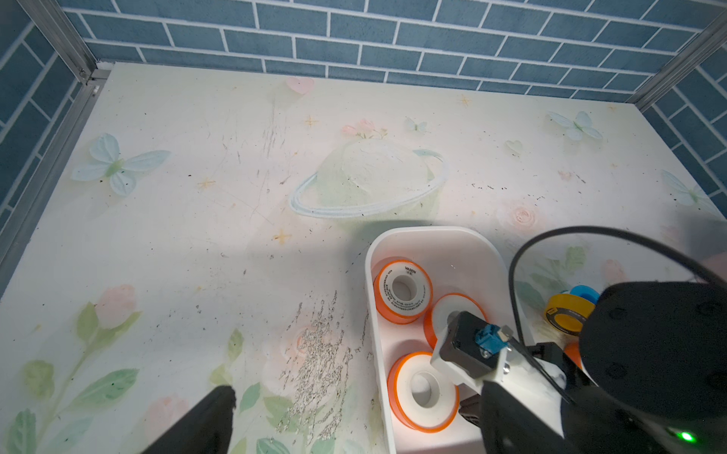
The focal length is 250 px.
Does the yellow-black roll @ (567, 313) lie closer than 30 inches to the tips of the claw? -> Yes.
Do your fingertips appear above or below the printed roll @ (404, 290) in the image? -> Below.
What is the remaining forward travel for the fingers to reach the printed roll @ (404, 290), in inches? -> 8.0 inches.
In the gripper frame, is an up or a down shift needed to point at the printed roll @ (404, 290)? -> Down.
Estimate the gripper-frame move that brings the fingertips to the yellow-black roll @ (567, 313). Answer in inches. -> 10.4 inches right; 5.1 inches down; 7.2 inches forward.
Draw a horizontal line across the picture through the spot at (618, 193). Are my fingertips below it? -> Yes.
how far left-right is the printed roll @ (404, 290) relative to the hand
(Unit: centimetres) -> 6.2 centimetres right.
